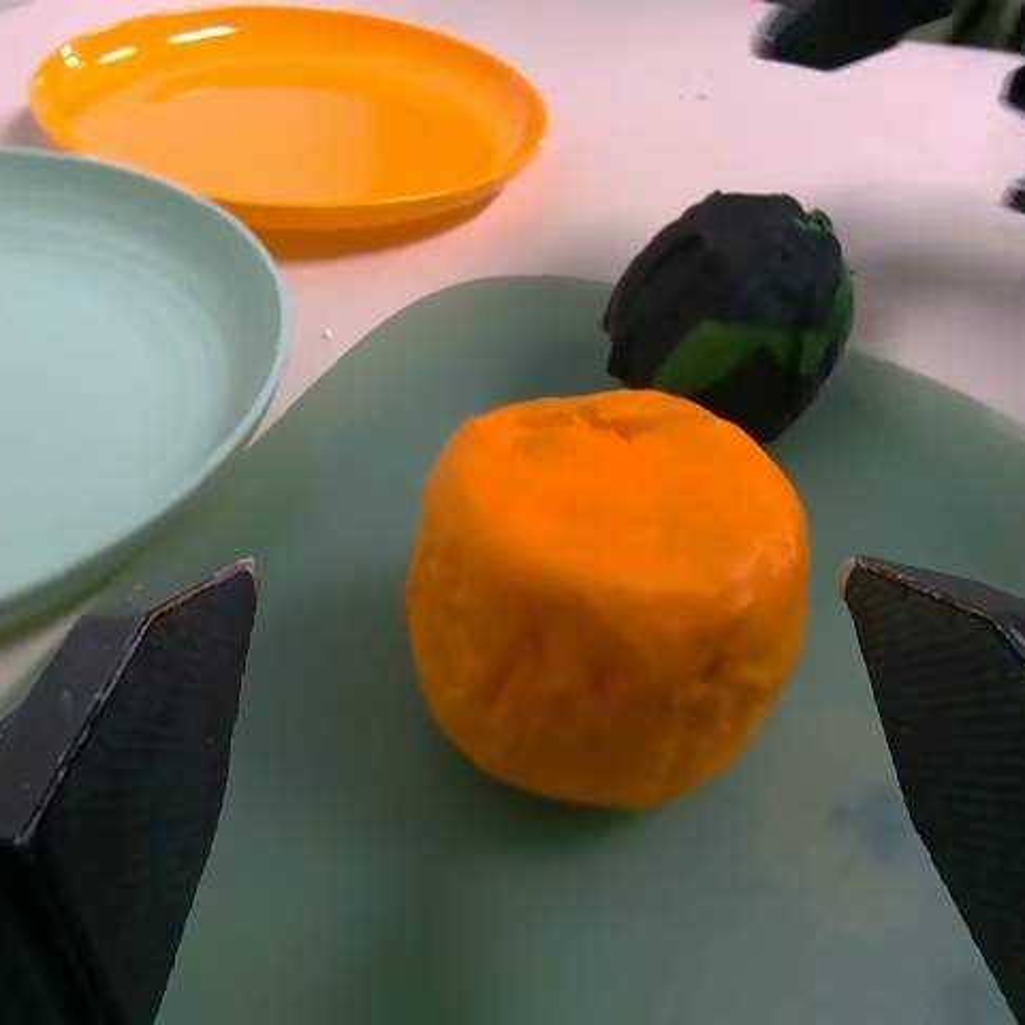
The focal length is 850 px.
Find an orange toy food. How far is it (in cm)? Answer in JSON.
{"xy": [605, 594], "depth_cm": 11.2}
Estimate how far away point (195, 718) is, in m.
0.08
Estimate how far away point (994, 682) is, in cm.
7.4
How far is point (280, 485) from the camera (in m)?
0.20
